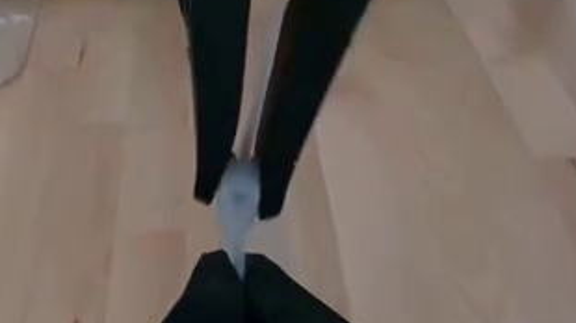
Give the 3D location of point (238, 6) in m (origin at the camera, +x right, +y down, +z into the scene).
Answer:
(-0.010, -0.030, 0.116)

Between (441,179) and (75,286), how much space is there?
229 mm

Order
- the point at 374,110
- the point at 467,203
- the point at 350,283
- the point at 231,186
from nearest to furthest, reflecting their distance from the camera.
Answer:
the point at 231,186 < the point at 350,283 < the point at 467,203 < the point at 374,110

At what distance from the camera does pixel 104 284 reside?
324mm

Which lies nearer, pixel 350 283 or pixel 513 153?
pixel 350 283

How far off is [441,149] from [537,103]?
0.276 ft

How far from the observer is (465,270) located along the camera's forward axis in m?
0.346

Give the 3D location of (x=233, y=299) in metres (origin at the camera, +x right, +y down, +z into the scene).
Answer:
(-0.008, 0.019, 0.083)

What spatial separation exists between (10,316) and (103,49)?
0.785 feet

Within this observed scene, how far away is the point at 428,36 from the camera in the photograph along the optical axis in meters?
0.491

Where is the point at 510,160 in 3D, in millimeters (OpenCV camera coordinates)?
(135, 0, 403)

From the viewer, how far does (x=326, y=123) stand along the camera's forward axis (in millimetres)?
420

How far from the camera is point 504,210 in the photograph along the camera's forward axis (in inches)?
14.76

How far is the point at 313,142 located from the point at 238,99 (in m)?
0.289

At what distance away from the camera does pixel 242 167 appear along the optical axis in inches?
4.64

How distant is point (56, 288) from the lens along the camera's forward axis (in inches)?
12.59

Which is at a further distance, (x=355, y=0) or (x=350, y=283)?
(x=350, y=283)

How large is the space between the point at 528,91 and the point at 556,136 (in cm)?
4.4

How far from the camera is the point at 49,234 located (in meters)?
0.344

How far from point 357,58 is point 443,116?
81 mm

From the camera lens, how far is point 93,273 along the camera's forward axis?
328mm

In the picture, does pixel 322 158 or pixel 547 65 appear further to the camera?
pixel 547 65

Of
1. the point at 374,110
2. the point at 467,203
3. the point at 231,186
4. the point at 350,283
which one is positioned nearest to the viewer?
the point at 231,186
